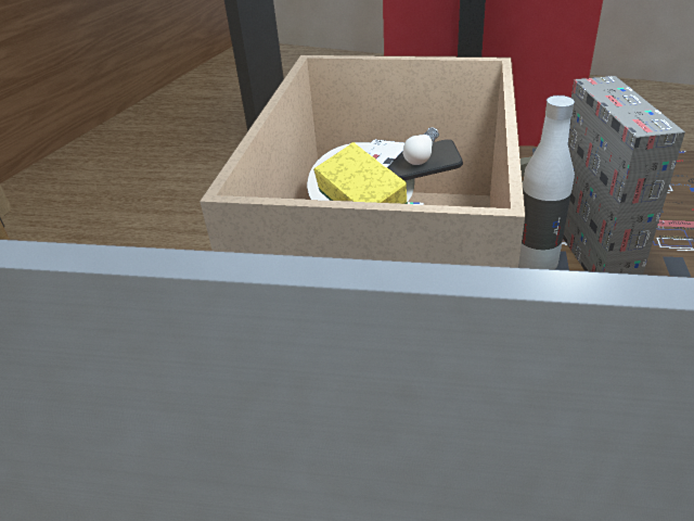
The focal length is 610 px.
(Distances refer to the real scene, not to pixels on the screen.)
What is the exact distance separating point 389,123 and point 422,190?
0.126 metres

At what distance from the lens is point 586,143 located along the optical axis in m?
0.755

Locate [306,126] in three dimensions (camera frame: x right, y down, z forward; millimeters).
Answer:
(-59, -197, 898)

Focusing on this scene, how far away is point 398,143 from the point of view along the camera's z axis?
843mm

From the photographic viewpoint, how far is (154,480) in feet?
1.214

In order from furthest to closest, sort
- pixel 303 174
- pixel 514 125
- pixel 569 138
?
pixel 303 174, pixel 569 138, pixel 514 125

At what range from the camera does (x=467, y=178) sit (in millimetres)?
949

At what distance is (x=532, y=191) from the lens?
2.426 feet

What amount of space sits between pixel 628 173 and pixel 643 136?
45 millimetres

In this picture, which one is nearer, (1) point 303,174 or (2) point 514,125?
(2) point 514,125

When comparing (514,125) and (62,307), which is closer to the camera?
(62,307)

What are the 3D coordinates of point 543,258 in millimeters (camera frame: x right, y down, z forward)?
(259, -2, 789)

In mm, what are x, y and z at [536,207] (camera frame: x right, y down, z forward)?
(236, -66, 748)

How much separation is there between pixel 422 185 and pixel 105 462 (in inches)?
27.65

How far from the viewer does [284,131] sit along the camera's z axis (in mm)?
794

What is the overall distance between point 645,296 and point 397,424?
0.431 ft

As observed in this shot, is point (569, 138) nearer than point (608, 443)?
No

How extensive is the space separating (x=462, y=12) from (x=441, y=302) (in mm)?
2126

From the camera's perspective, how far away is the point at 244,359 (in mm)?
288

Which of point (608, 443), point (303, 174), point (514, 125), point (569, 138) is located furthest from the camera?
point (303, 174)

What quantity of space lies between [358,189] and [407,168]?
0.180 metres

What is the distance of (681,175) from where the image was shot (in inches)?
38.56

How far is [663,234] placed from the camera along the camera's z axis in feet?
2.803
